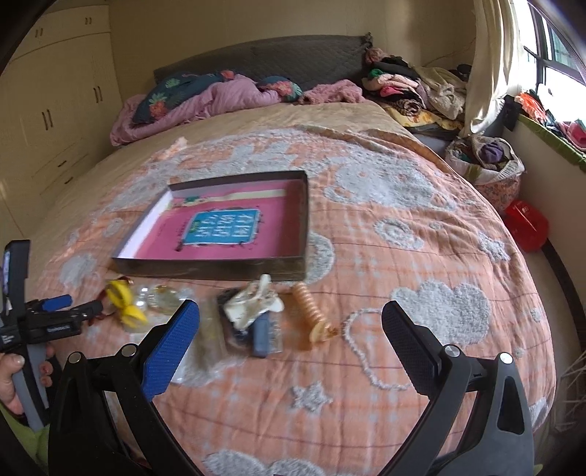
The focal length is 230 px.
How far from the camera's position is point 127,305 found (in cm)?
20.2

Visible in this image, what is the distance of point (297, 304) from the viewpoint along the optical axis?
23.7 cm

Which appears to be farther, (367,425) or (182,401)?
(182,401)

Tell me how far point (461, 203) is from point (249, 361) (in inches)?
17.38

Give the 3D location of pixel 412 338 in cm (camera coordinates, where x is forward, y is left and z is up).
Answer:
(7.7, -5.0, -4.1)

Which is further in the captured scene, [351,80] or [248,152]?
[351,80]

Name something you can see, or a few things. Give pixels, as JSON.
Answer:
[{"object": "basket", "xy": [487, 164]}]

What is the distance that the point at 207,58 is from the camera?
1514mm

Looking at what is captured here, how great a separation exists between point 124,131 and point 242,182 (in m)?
1.535

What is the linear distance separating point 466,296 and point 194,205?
48.2 centimetres

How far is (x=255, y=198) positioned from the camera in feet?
1.356

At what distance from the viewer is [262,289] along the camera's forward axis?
21.2 centimetres

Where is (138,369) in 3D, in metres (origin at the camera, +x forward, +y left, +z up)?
(0.058, 0.056, -0.048)

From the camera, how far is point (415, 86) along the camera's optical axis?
3.685 ft

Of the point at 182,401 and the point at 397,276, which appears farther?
the point at 397,276

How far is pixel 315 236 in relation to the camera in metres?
0.318

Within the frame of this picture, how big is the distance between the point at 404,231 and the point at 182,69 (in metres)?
2.473

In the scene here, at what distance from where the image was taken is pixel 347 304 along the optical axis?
0.760 ft
